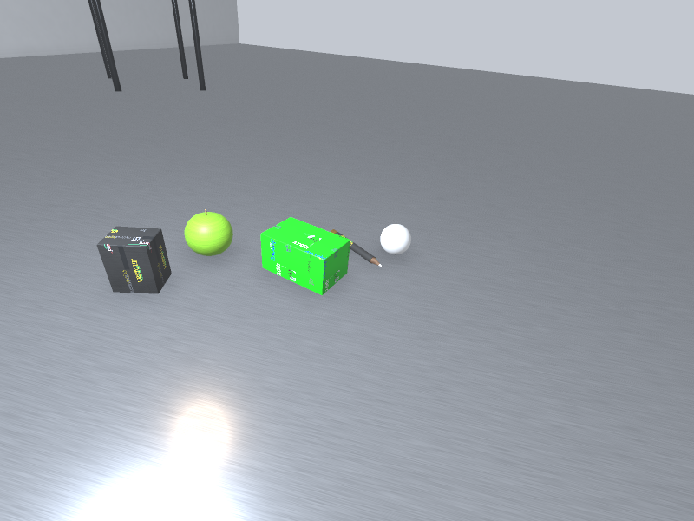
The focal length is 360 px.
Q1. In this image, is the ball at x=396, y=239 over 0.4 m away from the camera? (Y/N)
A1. Y

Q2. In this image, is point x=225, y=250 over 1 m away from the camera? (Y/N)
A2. N

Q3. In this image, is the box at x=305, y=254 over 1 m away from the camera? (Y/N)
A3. N

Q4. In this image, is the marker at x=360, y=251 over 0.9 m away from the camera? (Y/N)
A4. N

